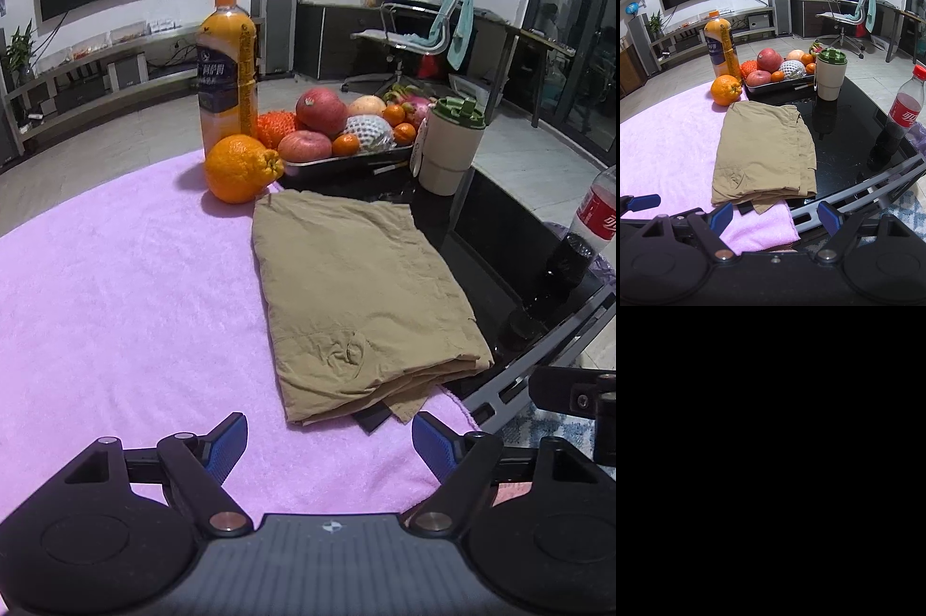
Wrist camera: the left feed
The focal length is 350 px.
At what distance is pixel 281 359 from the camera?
1.005 feet

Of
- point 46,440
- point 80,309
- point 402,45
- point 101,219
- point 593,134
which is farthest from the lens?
point 593,134

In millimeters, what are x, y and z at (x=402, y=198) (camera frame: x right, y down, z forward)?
(148, -176, 531)

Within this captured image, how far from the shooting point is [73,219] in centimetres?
48.4

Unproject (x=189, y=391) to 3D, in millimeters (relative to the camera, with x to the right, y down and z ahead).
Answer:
(-113, 77, 315)

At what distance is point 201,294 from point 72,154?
1864mm

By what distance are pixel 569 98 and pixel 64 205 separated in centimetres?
299.9

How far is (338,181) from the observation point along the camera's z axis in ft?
1.810

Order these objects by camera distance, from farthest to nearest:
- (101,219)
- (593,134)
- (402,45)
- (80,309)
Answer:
(593,134) > (402,45) > (101,219) > (80,309)

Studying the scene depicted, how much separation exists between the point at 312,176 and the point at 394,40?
161.4cm

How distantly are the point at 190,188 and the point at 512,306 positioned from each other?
0.503 metres

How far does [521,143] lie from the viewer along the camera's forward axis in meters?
1.717

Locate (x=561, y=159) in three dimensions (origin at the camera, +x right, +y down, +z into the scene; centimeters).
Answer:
(158.7, -99.6, 168.2)

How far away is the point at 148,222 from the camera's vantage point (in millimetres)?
470

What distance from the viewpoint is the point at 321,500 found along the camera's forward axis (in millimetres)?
253

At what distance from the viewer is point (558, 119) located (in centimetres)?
191.4

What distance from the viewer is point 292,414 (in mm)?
286

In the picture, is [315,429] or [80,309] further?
[80,309]

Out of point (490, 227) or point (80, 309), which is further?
point (490, 227)

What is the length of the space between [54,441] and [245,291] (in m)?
0.269

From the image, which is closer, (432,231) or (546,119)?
(432,231)

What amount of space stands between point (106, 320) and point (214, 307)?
133mm

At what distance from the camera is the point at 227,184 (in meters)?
0.453
